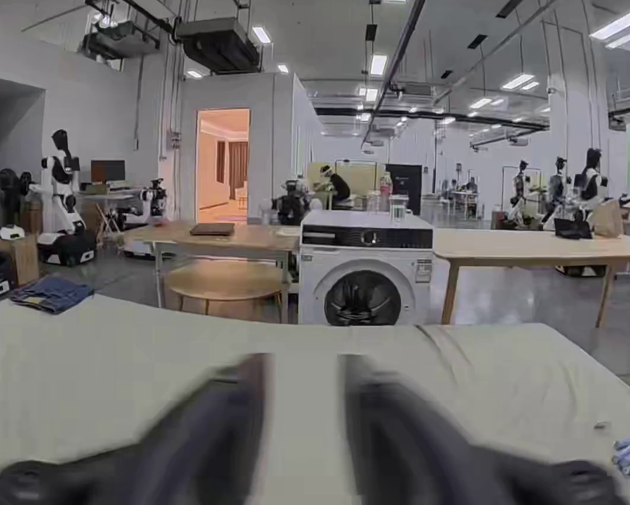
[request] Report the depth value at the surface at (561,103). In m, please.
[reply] 4.625 metres
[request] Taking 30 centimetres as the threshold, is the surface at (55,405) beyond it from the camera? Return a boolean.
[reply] True
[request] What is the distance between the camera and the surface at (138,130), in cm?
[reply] 524.9 centimetres
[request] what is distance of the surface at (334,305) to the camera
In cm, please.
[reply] 153.7 centimetres
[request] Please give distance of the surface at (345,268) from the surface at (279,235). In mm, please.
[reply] 450 millimetres
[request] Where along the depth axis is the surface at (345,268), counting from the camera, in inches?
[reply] 56.9 inches
